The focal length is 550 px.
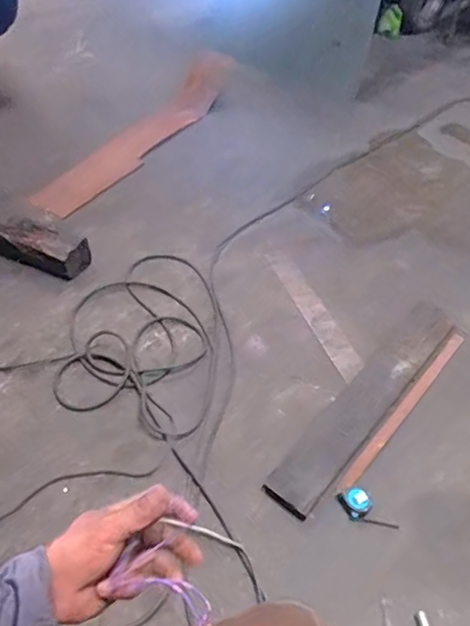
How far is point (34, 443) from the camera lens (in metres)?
1.73

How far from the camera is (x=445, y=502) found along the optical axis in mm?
1549

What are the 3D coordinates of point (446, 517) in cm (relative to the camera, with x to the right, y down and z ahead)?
(59.3, 57.3, 151.8)

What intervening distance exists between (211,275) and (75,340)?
1.940 ft

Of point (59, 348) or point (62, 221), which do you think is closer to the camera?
point (59, 348)

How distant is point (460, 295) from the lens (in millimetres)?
2134

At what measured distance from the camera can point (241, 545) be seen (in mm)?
1476

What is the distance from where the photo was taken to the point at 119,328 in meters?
2.07

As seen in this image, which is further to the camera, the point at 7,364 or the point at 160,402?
the point at 7,364

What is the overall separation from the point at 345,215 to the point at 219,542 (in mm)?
1645

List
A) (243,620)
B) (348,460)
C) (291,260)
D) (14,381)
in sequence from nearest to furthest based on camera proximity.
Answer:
1. (243,620)
2. (348,460)
3. (14,381)
4. (291,260)

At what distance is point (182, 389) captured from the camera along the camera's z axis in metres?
1.85

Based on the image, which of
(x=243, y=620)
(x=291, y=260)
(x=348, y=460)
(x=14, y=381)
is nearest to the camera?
(x=243, y=620)

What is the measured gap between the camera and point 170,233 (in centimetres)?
235.5

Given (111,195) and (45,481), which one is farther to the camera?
(111,195)

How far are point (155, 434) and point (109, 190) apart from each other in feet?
4.64

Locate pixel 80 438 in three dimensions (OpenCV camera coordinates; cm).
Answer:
(-49.0, 39.8, 173.8)

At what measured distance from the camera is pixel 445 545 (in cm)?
146.4

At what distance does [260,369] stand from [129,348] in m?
0.48

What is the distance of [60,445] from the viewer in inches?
67.89

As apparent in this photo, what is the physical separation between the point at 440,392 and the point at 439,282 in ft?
1.79

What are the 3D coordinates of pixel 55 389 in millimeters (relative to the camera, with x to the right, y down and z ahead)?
(-612, 260, 1875)

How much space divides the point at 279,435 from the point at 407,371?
0.52 metres
